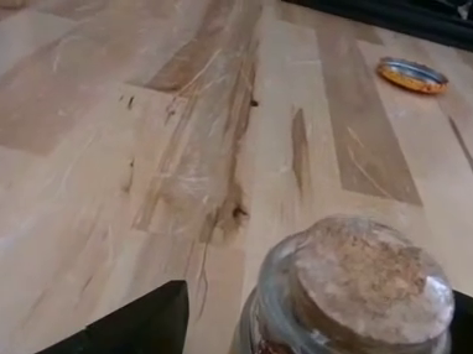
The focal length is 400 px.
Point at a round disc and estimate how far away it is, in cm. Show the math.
Position in the image: (409, 76)
Opposite edges: (378, 66), (446, 86)
Span in the image = sqrt((446 - 378)**2 + (86 - 66)**2) = 71 px
True span ~ 5.8 cm
Depth = focal length * true span / span in the image = 400 * 5.8 / 71 = 32.7 cm
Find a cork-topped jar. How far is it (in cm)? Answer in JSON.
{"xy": [352, 328], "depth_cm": 6.8}
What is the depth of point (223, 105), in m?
0.236
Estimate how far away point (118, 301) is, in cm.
12.5
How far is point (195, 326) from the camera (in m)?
0.124
